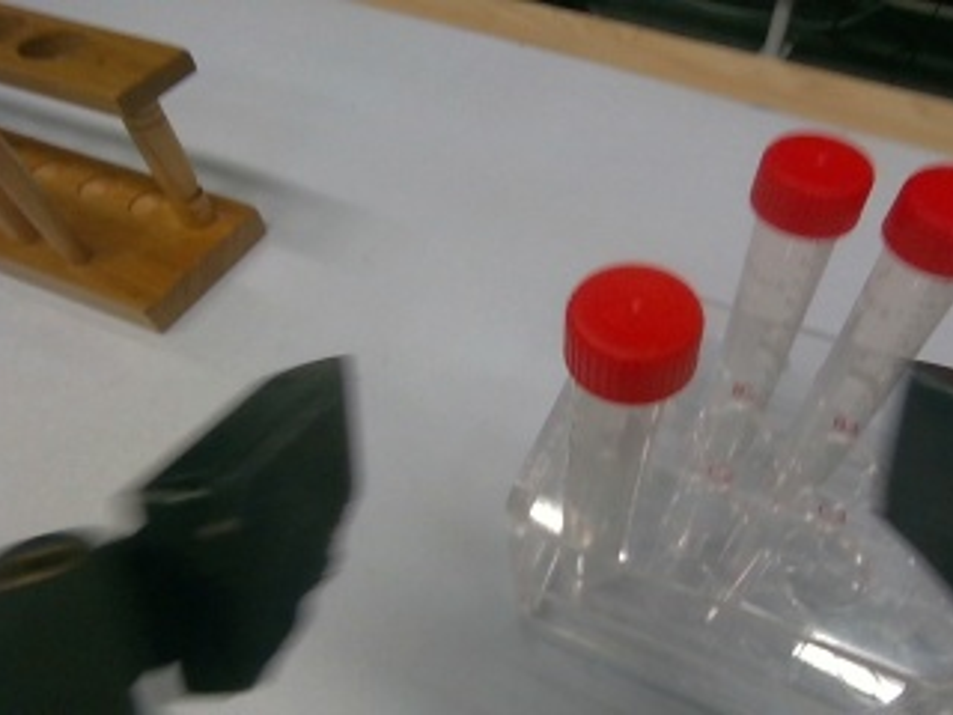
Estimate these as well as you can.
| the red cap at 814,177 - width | 1.9 cm |
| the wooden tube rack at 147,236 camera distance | 27.2 cm |
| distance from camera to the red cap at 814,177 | 11.8 cm |
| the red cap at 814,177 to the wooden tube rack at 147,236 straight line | 26.9 cm |
